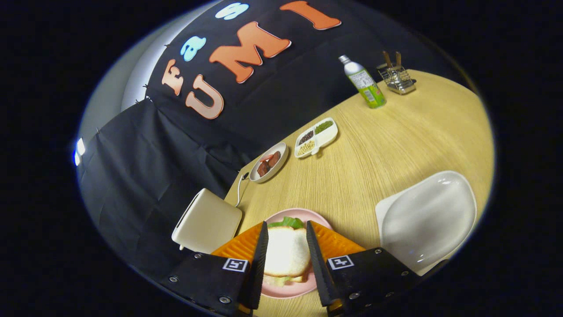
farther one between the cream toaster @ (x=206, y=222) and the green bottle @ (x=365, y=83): The cream toaster
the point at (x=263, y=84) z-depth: 61cm
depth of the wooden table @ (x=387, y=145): 22cm
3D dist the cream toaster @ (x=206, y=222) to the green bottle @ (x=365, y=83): 56cm
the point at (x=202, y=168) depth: 103cm
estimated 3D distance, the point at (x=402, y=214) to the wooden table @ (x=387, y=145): 16cm
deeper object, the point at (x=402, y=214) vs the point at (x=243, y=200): The point at (x=243, y=200)
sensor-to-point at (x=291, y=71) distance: 53cm
